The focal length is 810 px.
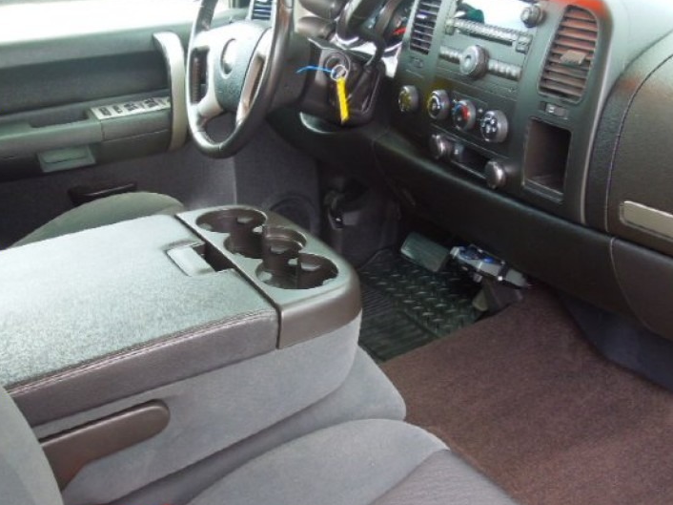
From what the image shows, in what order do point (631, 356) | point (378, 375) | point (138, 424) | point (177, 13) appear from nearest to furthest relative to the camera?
point (138, 424) < point (378, 375) < point (631, 356) < point (177, 13)

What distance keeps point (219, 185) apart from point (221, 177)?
0.08 ft

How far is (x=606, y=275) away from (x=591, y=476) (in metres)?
0.41

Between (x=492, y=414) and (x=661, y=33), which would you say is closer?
(x=661, y=33)

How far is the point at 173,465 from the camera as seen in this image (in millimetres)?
891

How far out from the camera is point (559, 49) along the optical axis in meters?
1.31

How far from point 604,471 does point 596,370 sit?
0.32m

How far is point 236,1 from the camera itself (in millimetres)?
2154

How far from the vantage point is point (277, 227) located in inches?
45.6

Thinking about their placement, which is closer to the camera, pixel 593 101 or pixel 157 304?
pixel 157 304

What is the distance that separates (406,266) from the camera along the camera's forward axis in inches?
87.5

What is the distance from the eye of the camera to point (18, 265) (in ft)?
3.29

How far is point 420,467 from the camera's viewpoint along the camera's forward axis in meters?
0.90

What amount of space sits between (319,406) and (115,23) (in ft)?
4.54

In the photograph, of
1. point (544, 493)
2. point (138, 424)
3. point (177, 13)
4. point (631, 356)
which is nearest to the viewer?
point (138, 424)

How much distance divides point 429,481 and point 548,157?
713 millimetres

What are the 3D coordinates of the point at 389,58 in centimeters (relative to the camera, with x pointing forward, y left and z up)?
(170, -11, 40)

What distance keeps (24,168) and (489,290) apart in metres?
1.17

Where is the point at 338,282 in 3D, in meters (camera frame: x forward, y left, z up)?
(1.01, 0.00, -0.04)

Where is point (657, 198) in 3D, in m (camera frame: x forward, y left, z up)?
(1.19, -0.46, 0.08)

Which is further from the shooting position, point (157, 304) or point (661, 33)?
point (661, 33)

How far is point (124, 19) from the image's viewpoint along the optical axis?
2.07 meters

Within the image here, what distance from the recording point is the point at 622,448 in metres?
1.62
